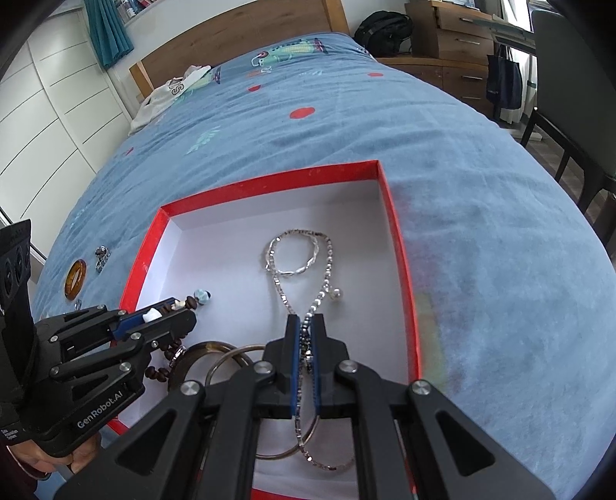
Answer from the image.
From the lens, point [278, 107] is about 0.38 m away.
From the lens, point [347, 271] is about 0.15 m away.
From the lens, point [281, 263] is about 0.17 m away.
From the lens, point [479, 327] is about 0.10 m away.
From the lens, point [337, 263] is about 0.16 m away.
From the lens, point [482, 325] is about 0.10 m away.
